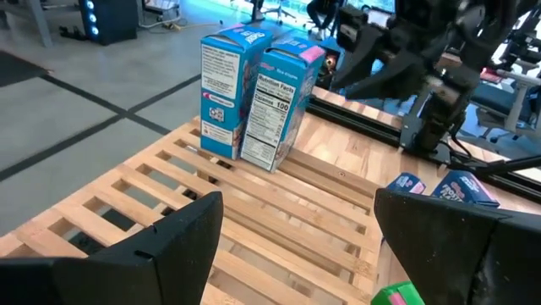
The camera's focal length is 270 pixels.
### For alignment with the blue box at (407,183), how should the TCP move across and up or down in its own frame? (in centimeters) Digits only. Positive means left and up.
(-18.7, -12.2)

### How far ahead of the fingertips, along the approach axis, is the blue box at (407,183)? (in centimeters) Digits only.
27.0

